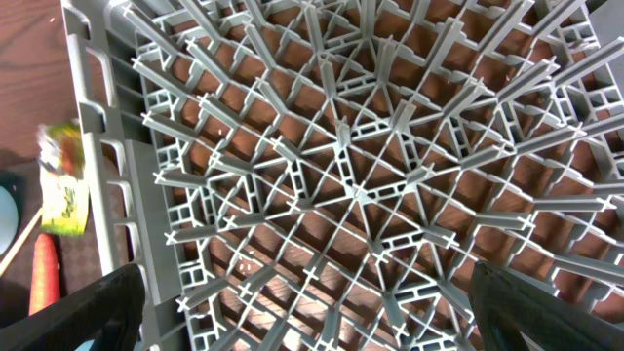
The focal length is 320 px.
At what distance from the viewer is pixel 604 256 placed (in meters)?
0.28

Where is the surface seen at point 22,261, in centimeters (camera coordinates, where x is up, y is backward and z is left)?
(-10.5, -37.4, 34.2)

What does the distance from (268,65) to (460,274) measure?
0.929 feet

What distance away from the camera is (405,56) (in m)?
0.32

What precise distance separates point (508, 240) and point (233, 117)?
292 millimetres

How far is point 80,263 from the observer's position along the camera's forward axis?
0.36 m

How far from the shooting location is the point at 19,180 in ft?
1.26

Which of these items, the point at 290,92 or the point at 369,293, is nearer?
the point at 369,293

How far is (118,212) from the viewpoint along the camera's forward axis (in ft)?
0.99

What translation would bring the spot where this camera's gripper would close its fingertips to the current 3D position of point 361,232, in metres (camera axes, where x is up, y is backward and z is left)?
(-0.024, -0.221, -0.052)

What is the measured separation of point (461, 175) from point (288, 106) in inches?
7.36

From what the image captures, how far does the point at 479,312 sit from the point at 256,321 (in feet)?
0.94

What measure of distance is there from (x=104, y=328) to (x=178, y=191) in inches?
11.61

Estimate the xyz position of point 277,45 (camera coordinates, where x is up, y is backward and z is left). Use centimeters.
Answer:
(14.2, -34.9, 3.5)

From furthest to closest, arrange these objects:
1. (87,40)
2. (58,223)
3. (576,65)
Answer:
(58,223), (87,40), (576,65)

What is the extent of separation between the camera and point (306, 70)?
13.16 inches

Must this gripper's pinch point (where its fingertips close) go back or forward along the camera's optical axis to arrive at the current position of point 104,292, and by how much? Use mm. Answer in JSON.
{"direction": "back", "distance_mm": 22}

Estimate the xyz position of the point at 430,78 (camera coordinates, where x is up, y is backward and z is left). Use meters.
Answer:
(0.097, -0.322, -0.124)

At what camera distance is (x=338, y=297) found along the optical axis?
32.1 centimetres

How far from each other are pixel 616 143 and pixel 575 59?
86 millimetres

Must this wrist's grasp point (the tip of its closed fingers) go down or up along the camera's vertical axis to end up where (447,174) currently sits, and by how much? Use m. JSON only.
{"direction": "up", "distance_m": 0.035}

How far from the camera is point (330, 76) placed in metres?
0.28

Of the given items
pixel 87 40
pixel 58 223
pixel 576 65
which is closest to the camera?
pixel 576 65

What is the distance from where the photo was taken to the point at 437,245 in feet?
0.99

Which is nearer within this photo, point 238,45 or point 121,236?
point 121,236

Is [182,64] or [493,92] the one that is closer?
[493,92]

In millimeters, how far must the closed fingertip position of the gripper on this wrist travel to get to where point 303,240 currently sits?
237
